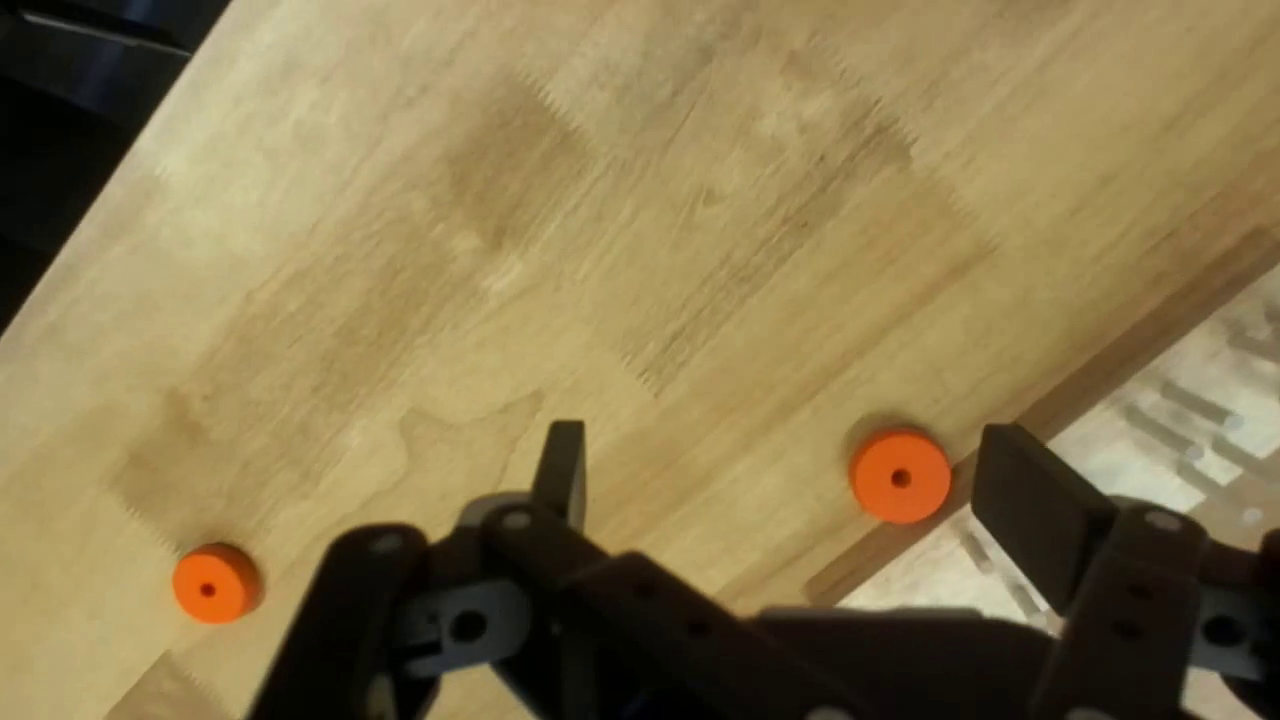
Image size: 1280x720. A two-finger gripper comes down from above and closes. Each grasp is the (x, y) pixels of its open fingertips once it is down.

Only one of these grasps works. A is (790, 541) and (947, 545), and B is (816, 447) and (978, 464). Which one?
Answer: B

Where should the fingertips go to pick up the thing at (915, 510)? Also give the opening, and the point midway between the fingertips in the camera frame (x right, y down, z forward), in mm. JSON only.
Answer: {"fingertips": [[826, 500], [967, 436]], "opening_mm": 59, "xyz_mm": [98, 41, 287]}

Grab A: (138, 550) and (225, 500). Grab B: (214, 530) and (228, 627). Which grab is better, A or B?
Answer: B

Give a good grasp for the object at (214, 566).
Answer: [[177, 532], [263, 628]]

